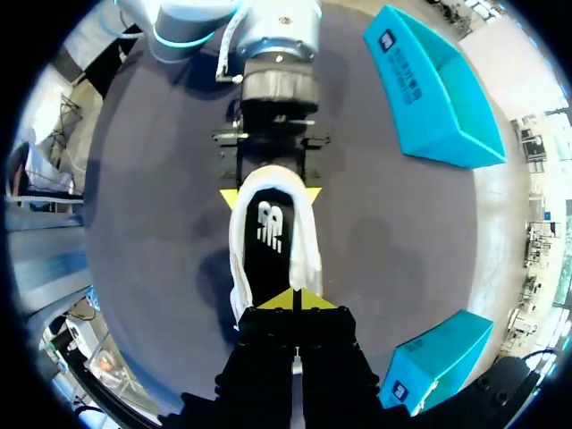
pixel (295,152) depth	10.4 inches.
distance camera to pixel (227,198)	8.0 inches.
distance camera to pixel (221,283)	9.7 inches.
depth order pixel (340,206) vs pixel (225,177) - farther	Pixel (340,206).
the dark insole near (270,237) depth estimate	8.8 inches.
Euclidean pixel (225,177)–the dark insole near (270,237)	3.4 inches.
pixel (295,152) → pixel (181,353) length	15.9 inches.
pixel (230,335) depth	9.7 inches.
